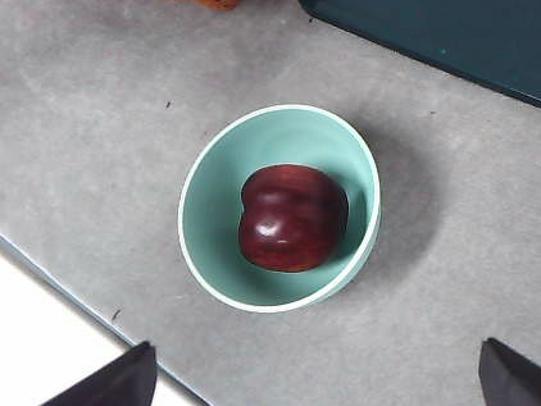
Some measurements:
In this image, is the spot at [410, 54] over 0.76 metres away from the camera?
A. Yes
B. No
B
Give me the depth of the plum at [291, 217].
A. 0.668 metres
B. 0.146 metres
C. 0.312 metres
C
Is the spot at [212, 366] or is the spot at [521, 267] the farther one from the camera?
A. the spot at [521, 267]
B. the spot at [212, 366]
B
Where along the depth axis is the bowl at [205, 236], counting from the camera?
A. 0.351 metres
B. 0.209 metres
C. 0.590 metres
A
